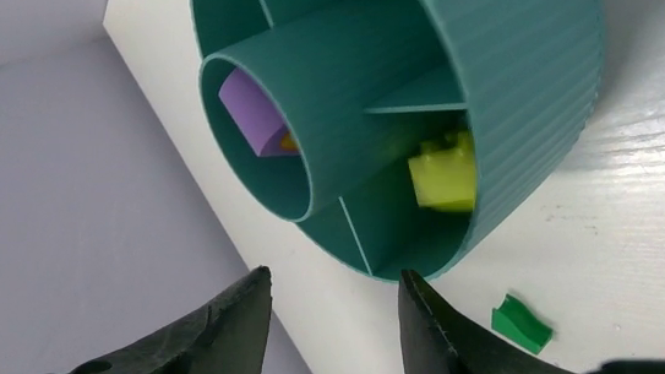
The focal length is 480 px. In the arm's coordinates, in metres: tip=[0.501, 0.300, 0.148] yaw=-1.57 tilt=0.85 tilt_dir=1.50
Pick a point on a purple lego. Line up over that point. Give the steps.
Purple lego: pixel (255, 114)
Going straight down, the gripper lands at: (461, 188)
Error right in the picture ~ -0.040 m
Error up in the picture ~ 0.038 m
Picture right, in the arm's axes = (cos(yaw), sin(yaw)) = (cos(-1.57), sin(-1.57)) = (0.001, -1.000)
Picture up, in the arm's axes = (-sin(yaw), cos(yaw)) = (1.000, 0.001)
Move = error right * picture right + error up * picture up = -0.040 * (0.001, -1.000) + 0.038 * (1.000, 0.001) = (0.038, 0.040) m
New position = tip + move = (0.501, 0.300) + (0.038, 0.040) = (0.539, 0.340) m
Distance to move = sqrt(0.038**2 + 0.040**2) = 0.055 m
Lined up to begin with (within 0.02 m)? 0.055 >= 0.02, so no
